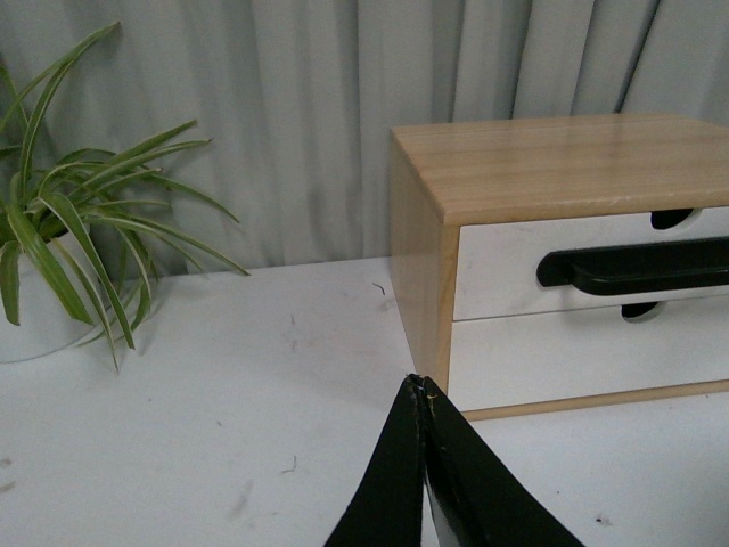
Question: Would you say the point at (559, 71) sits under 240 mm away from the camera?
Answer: no

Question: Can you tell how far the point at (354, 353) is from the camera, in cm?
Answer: 50.1 cm

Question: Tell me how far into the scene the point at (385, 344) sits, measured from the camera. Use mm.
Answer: 513 mm

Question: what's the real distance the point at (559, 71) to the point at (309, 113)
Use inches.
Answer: 12.2 in

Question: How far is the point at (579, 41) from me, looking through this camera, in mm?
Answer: 530 mm

